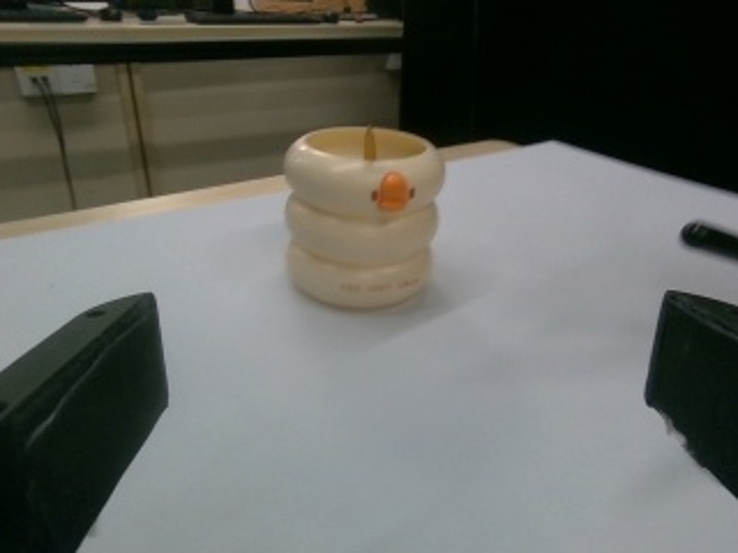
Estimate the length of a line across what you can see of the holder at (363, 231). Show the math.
Actual span ≈ 9.6 cm
Edge pixels: (287, 217), (437, 217)
Span in pixels = 437 − 287 = 150 px
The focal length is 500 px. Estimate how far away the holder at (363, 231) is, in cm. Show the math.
Distance = focal length × actual span ÷ span in pixels = 500 × 9.6 ÷ 150 = 32.0 cm
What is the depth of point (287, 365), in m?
0.279
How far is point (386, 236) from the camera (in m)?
0.299
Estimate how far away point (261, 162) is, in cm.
168.6
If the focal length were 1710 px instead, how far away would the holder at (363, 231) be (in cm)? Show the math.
Distance = focal length × actual span ÷ span in pixels = 1710 × 9.6 ÷ 150 = 109.4 cm
